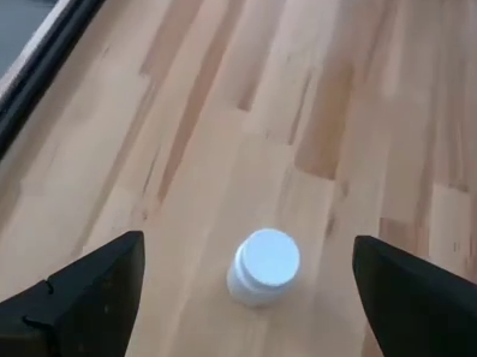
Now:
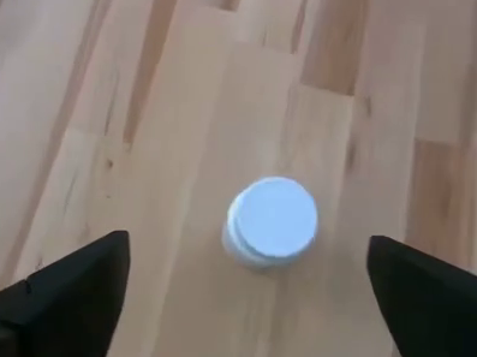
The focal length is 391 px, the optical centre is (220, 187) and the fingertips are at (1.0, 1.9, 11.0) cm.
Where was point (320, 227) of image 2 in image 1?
[302, 275]
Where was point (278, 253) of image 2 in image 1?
[270, 281]
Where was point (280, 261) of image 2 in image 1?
[271, 291]
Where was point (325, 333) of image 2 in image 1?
out of view
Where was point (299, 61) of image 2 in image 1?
[294, 151]
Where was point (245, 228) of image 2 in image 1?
[248, 261]
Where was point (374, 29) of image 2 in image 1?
[352, 132]
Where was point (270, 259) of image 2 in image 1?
[264, 288]
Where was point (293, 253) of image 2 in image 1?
[282, 284]
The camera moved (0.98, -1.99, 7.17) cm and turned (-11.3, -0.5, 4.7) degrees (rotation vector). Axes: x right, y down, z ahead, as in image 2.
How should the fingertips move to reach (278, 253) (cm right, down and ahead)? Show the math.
Match in image 1: (270, 281)
Lens distortion: small
Corrected for the turn = (270, 281) rotated by (11.3, 0.5, -4.7) degrees = (276, 198)
Disparity in y = 198 - 253 = -55 px
Pixels from centre = 198 - 187 = 11 px
Depth = (focal length * move down - pixels from centre * move ahead) / disparity = (391 * (-1.99) - 11 * 7.17) / (-55) = (-778.09 - 78.87) / (-55) = -856.96 / (-55) = 15.6 cm
Right of the camera = (x - centre x) * depth / focal length = (278 - 220) * 15.6 / 391 = 2.3 cm
Down from the camera = (y - centre y) * depth / focal length = (253 - 187) * 15.6 / 391 = 2.6 cm
From the fingertips = (right, down, depth) - fingertips = (2.3, 2.6, 15.6) - (1.0, 1.9, 11.0) = (1.3, 0.7, 4.6) cm
Between the fingers? no
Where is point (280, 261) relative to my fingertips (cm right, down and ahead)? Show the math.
Match in image 1: (271, 291)
Lens distortion: small
Corrected for the turn = (271, 291) rotated by (11.3, 0.5, -4.7) degrees = (278, 207)
Disparity in y = 207 - 261 = -54 px
Pixels from centre = 207 - 187 = 20 px
Depth = (focal length * move down - pixels from centre * move ahead) / disparity = (391 * (-1.99) - 20 * 7.17) / (-54) = (-778.09 - 143.4) / (-54) = -921.49 / (-54) = 17.1 cm
Right of the camera = (x - centre x) * depth / focal length = (280 - 220) * 17.1 / 391 = 2.6 cm
Down from the camera = (y - centre y) * depth / focal length = (261 - 187) * 17.1 / 391 = 3.2 cm
From the fingertips = (right, down, depth) - fingertips = (2.6, 3.2, 17.1) - (1.0, 1.9, 11.0) = (1.6, 1.3, 6.1) cm
Between the fingers? no
